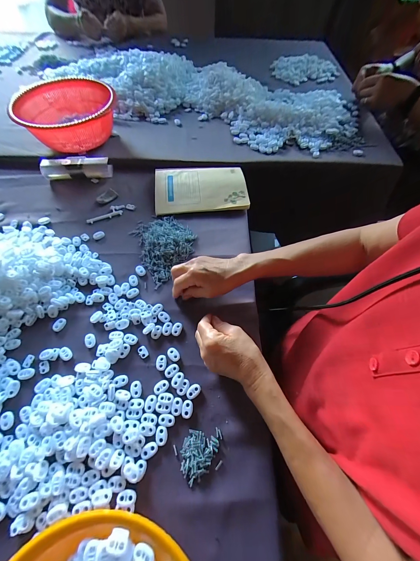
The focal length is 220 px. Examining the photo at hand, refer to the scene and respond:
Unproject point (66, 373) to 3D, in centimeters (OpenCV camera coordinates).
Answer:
(-21.8, 14.1, 33.3)

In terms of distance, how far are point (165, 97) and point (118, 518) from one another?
94.1cm

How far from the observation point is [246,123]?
64.8 cm

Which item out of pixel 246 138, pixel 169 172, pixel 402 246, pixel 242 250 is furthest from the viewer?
pixel 246 138

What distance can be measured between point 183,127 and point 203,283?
0.548m

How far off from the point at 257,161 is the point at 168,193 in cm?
24.7

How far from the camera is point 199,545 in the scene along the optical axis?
0.812 feet

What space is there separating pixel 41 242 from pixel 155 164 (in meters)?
0.322

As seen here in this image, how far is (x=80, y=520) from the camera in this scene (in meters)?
0.232

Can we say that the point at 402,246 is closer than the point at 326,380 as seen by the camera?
Yes

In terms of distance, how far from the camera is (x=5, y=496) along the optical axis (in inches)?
10.41

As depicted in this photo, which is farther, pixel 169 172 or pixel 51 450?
pixel 169 172

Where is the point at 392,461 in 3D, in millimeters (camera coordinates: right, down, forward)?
(151, 150, 183)

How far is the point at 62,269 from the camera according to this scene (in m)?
0.411

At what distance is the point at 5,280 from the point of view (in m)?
0.366

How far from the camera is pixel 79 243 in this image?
1.496 ft

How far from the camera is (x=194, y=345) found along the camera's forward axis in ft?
1.171

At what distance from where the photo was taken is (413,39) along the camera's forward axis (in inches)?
64.49

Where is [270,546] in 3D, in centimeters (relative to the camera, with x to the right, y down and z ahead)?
(6.9, 30.5, 25.1)

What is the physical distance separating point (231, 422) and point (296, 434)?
9.4 cm

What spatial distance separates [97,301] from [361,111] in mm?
913

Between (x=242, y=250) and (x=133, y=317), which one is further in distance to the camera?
(x=242, y=250)

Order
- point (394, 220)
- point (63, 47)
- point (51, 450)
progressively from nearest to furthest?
point (51, 450) < point (394, 220) < point (63, 47)
